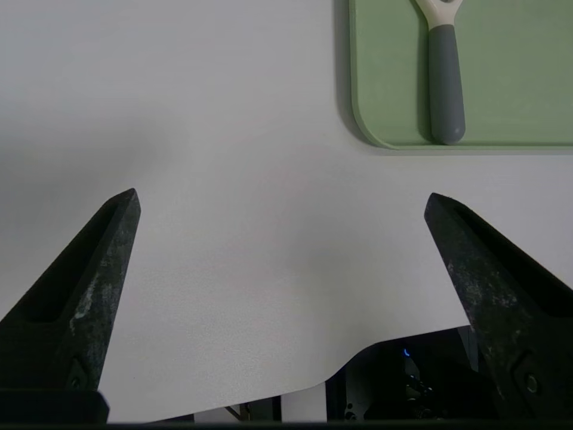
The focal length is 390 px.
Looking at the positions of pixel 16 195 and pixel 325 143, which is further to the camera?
pixel 325 143

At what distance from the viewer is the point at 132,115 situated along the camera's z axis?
22.1 cm

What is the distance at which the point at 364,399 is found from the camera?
0.434 metres

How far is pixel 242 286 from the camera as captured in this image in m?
0.250

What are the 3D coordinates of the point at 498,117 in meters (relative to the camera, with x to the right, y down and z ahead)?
(0.172, -0.080, 0.329)

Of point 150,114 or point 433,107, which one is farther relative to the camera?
point 433,107

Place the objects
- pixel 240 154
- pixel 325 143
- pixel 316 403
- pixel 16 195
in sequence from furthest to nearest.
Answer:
pixel 316 403
pixel 325 143
pixel 240 154
pixel 16 195

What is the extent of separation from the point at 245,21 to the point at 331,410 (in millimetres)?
377

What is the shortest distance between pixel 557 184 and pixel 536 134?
0.052m

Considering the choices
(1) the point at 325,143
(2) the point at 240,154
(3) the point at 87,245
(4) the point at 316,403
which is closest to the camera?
(3) the point at 87,245

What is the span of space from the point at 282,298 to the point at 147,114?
0.482 feet

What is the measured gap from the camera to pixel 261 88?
252mm

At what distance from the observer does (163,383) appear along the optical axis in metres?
0.232

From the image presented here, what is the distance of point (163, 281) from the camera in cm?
23.1

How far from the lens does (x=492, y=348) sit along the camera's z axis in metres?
0.097

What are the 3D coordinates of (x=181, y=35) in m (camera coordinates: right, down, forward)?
(-0.065, -0.110, 0.231)

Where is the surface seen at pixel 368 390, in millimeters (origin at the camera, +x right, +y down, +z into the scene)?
(90, 196, 436)

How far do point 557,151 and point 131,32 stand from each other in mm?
363

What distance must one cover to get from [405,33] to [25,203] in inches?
11.02

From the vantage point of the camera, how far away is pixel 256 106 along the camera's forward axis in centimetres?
25.1

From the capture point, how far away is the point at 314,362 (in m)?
0.273

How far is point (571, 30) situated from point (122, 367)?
453 millimetres
